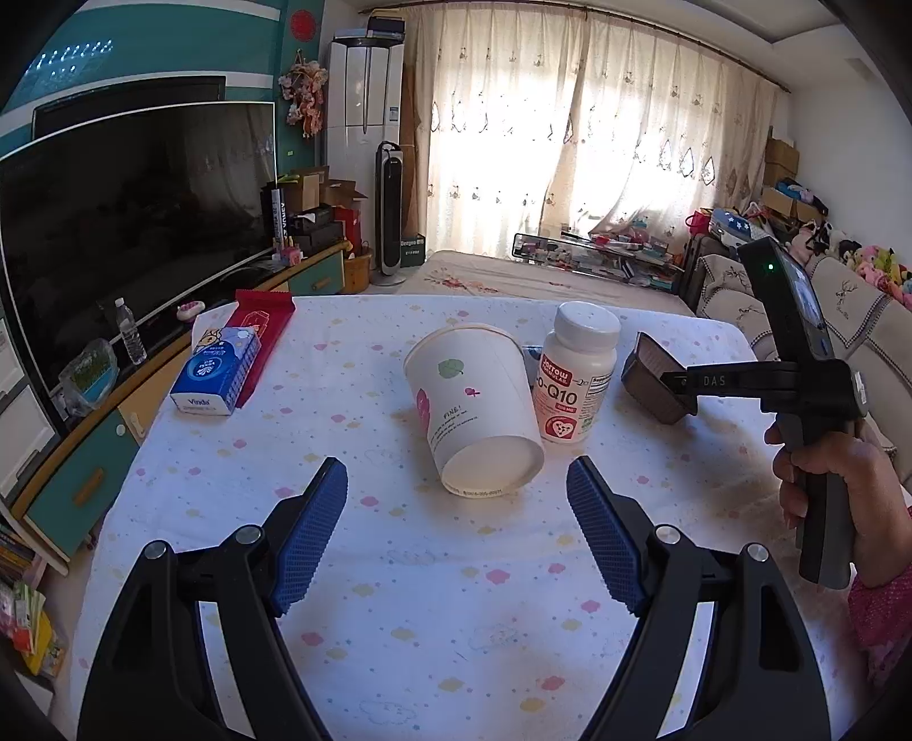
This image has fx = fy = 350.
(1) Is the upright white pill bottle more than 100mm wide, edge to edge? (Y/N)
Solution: N
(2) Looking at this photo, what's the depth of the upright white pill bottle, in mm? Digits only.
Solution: 189
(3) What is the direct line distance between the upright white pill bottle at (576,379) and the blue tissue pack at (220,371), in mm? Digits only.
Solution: 239
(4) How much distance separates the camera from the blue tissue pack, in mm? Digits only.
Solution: 213
